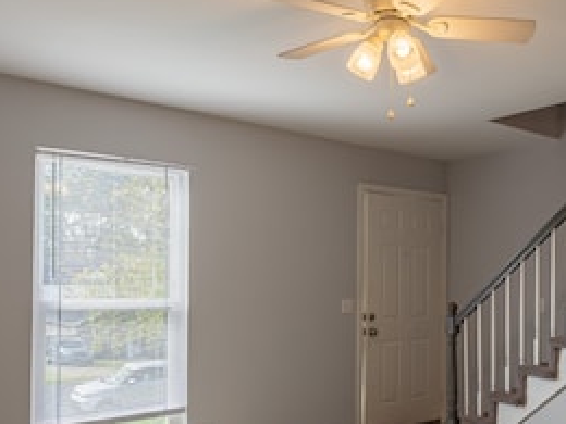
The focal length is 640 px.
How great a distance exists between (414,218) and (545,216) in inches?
47.5

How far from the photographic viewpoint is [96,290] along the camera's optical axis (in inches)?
170

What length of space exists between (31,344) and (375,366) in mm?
2655

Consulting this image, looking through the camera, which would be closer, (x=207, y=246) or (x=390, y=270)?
(x=207, y=246)

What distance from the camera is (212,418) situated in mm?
4546

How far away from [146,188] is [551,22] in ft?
9.23

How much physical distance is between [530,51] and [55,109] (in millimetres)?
2803

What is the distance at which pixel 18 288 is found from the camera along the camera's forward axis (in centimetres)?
406

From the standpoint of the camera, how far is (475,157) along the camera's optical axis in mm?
5725

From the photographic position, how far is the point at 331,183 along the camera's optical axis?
5.27 m

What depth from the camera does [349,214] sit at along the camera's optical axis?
533 centimetres

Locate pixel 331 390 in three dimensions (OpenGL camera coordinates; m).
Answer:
(0.40, -1.46, -5.10)

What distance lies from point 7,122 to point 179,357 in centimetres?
176

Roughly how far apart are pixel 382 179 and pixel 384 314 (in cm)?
118

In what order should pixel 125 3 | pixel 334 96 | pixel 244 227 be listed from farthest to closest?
pixel 244 227 > pixel 334 96 > pixel 125 3

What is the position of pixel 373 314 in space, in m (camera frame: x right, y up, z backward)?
(0.79, -0.89, -5.42)

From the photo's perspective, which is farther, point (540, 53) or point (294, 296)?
point (294, 296)

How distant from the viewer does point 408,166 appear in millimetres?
5735

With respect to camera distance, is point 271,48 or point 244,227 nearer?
point 271,48

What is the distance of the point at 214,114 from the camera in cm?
476

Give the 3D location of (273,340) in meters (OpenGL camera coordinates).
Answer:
(-0.06, -0.99, -4.87)

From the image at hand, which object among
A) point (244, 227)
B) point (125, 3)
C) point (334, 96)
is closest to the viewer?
point (125, 3)

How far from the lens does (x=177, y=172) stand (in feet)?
15.4
